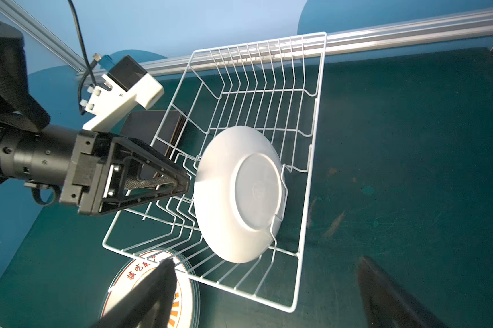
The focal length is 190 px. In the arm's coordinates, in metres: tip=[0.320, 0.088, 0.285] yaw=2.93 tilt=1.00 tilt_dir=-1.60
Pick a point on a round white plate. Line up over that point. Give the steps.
Round white plate: pixel (185, 311)
Spot straight below the gripper: (306, 274)
Offset right in the picture ≈ -0.221 m
Offset up in the picture ≈ -0.057 m
Picture right, in the arm's axes = (cos(yaw), sin(yaw)) = (cos(2.93), sin(2.93)) = (-0.978, 0.210)
Picture up, in the arm's axes = (-sin(yaw), cos(yaw)) = (-0.210, -0.978)
Move = offset right × picture right + offset up × picture up = -0.221 × (-0.978, 0.210) + (-0.057) × (-0.210, -0.978) = (0.228, 0.009) m
Goal = tip + move = (0.320, 0.088) + (0.228, 0.009) = (0.548, 0.097) m
Distance to move = √(0.228² + 0.009²) = 0.228 m
Already lined up (within 0.02 m)? 0.228 ≥ 0.02, so no
